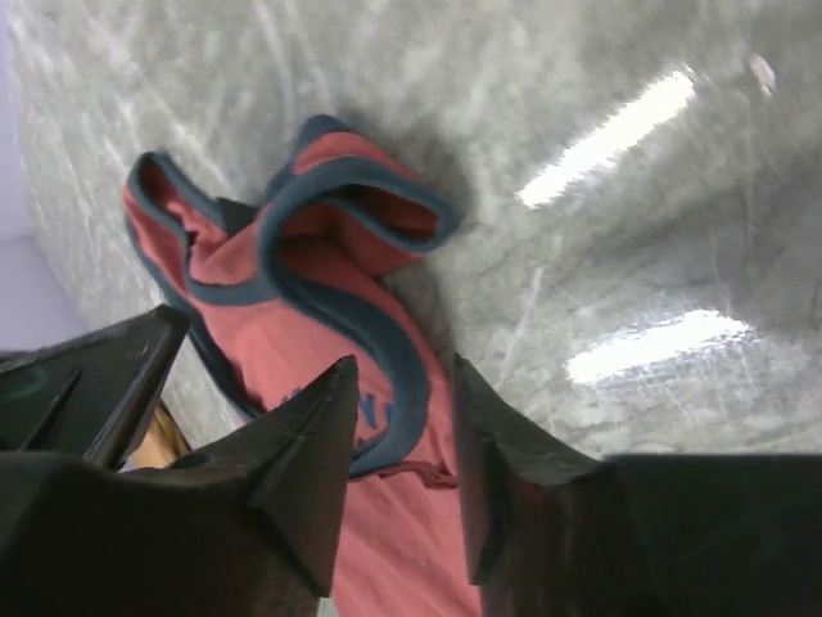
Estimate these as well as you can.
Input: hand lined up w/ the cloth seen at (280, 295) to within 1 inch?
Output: No.
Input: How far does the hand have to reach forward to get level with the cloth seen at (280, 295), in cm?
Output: Approximately 4.4 centimetres.
